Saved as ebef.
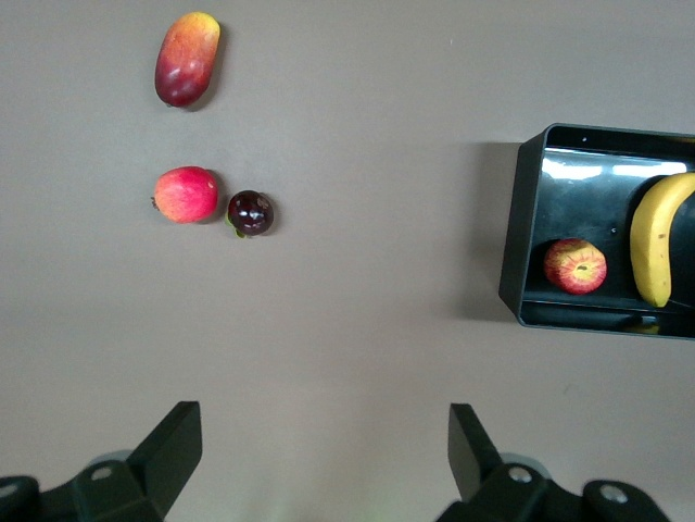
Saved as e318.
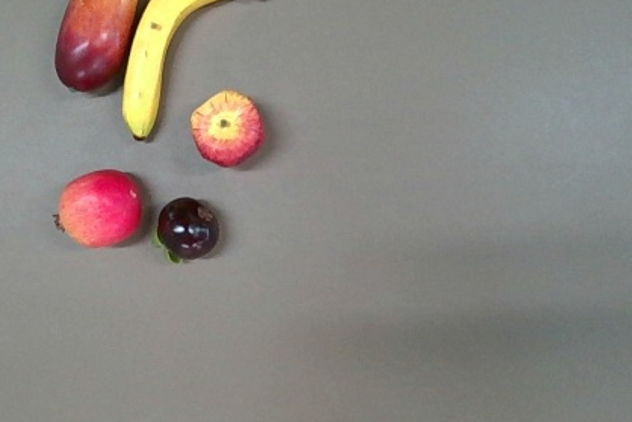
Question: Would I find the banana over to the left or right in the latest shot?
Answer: left

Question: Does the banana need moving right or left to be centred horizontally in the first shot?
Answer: left

